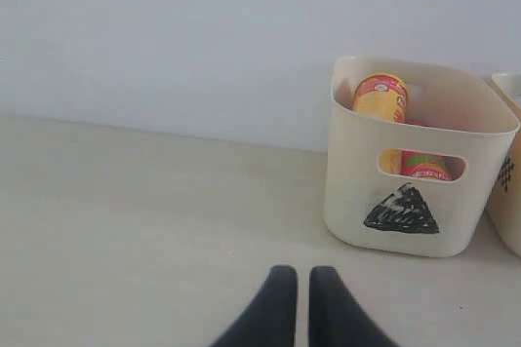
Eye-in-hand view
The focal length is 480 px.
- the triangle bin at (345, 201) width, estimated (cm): 15
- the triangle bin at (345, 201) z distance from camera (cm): 46
